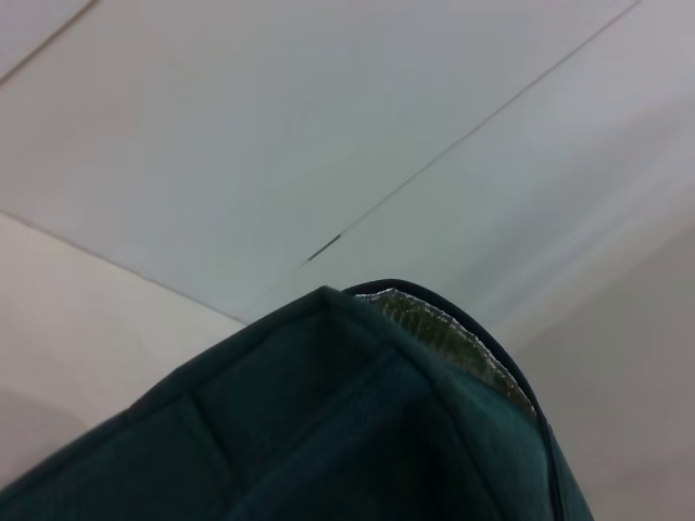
How distant is the surface at (596,266) from the surface at (464,208) (millimetres)? Tell me briefly. Approximately 680 millimetres.
Any idea how far the surface at (529,86) is from the surface at (640,377) (millimetres)? Answer in a sentence. They're about 1121 millimetres apart.
Say the depth of the surface at (382,36). (Unit: millimetres) Tell me briefly. Estimated at 477 millimetres.
Give the depth of the surface at (478,197) relative to the camera. (Unit: millimetres) Tell me briefly. Around 771 millimetres.
What's the depth of the surface at (596,266) in this frame (millimetres)? Answer in a sentence. The surface at (596,266) sits about 1344 millimetres away.
is the camera less than 1500 millimetres away from the surface at (464,208)
(Y/N) Y
